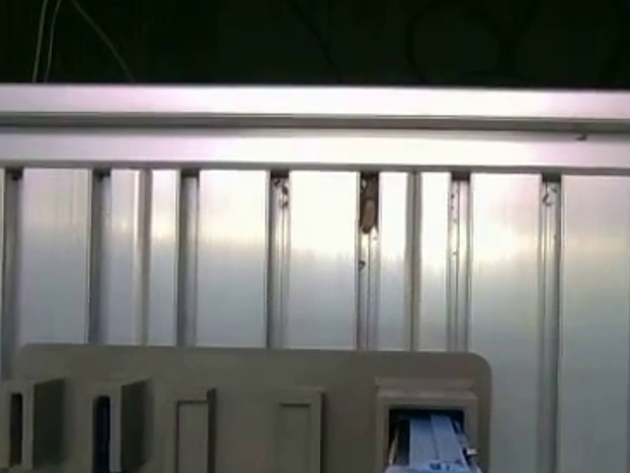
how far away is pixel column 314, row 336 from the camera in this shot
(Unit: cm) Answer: 30.1 centimeters
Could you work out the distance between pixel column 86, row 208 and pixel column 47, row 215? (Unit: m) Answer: 0.018 meters
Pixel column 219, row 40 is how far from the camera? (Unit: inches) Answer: 45.7 inches
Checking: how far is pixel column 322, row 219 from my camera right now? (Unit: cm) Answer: 30.6 centimeters
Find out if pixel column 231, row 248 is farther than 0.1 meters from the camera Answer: Yes
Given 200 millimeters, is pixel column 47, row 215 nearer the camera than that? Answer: No
